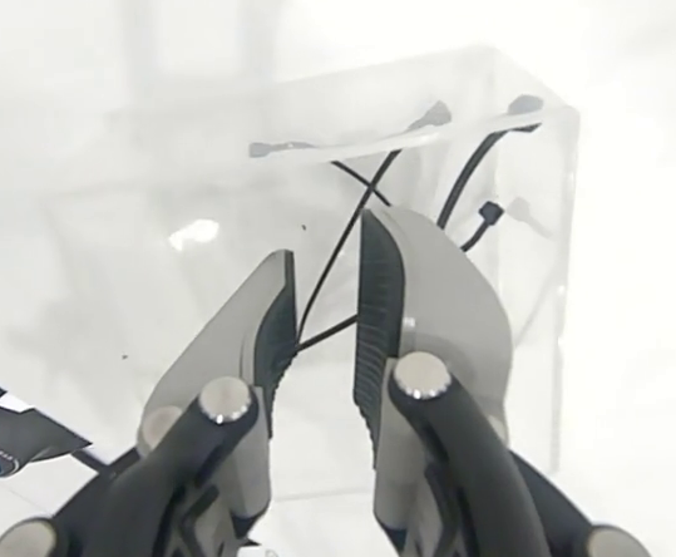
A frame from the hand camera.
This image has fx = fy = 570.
farther from lens, pixel <646, 227> or pixel <423, 522>: Pixel <646, 227>.
d(pixel <573, 413>, pixel <423, 522>): 0.12 m.
depth to pixel <103, 5>: 0.11 m.
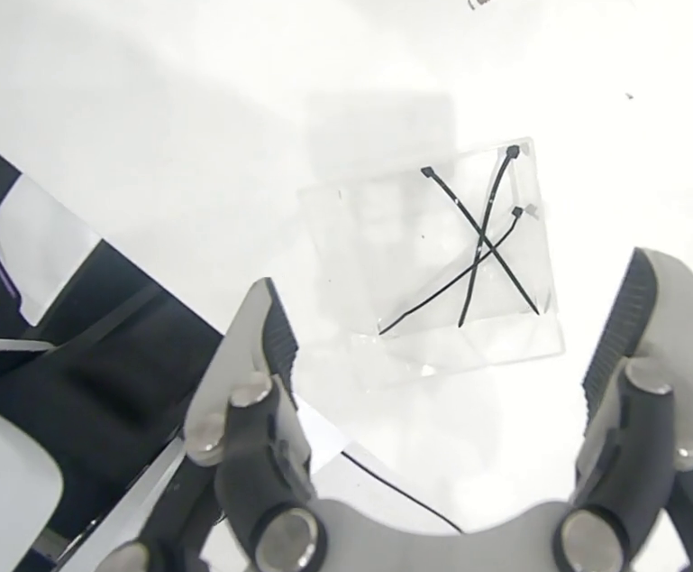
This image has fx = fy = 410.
farther from lens, pixel <60, 452> or pixel <551, 41>: Pixel <60, 452>.
d(pixel <251, 508>, pixel <1, 197>): 0.73 m.
depth to pixel <251, 508>: 0.07 m.
